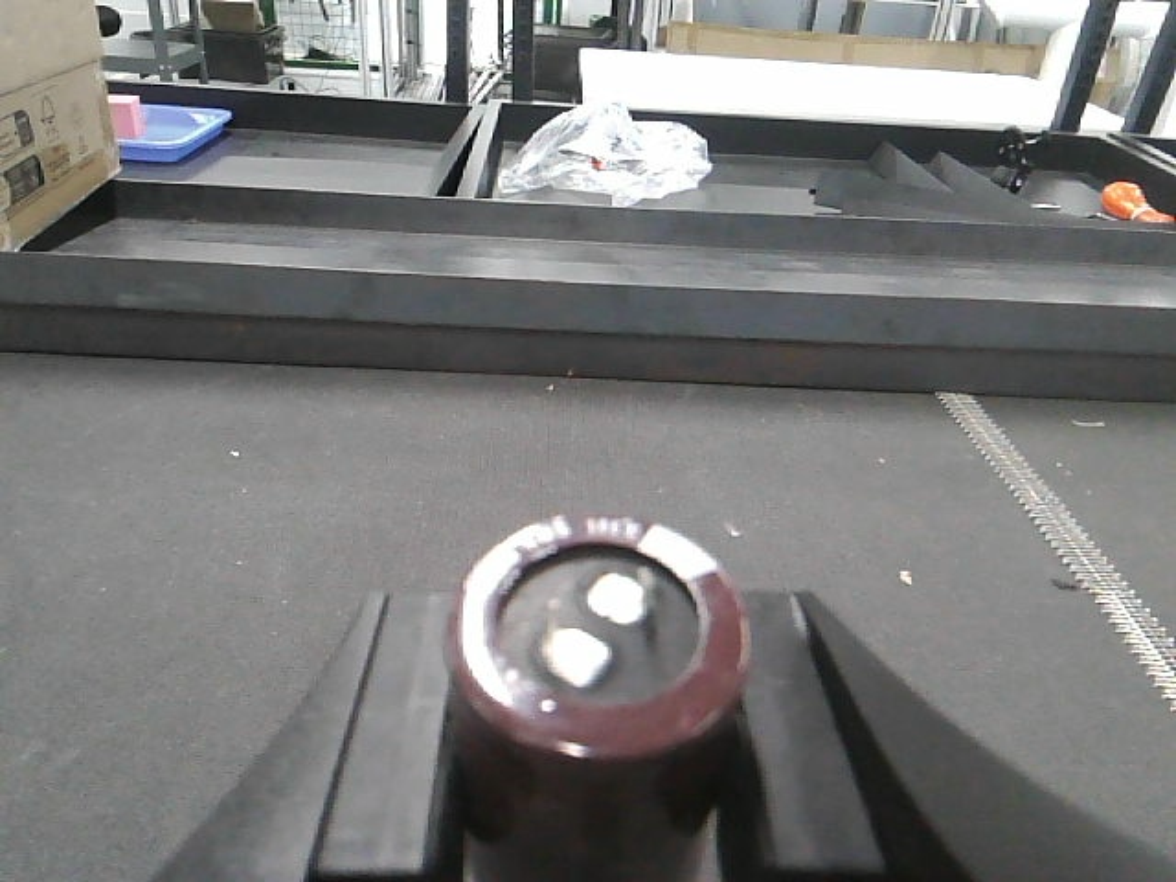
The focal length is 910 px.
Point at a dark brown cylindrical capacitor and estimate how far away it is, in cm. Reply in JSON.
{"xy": [598, 629], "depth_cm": 9.0}
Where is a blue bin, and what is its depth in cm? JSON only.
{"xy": [173, 136], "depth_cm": 136.7}
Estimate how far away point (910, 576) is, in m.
0.53
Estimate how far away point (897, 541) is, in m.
0.55
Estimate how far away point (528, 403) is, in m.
0.65
